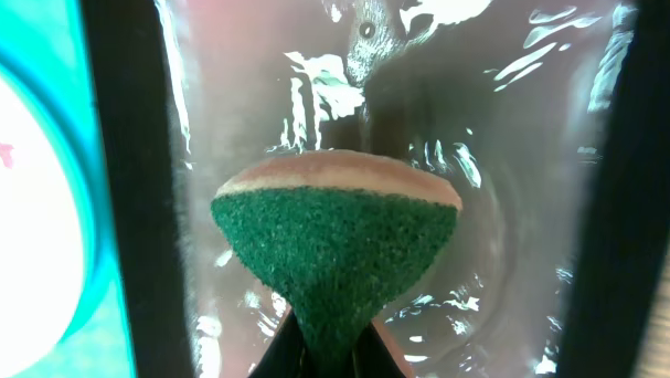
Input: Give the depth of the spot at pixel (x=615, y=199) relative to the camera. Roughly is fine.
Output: Around 5 inches.
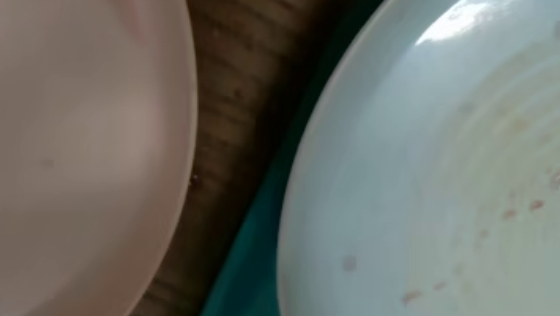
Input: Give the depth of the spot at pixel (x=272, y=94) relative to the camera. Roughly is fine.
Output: Around 6 inches.
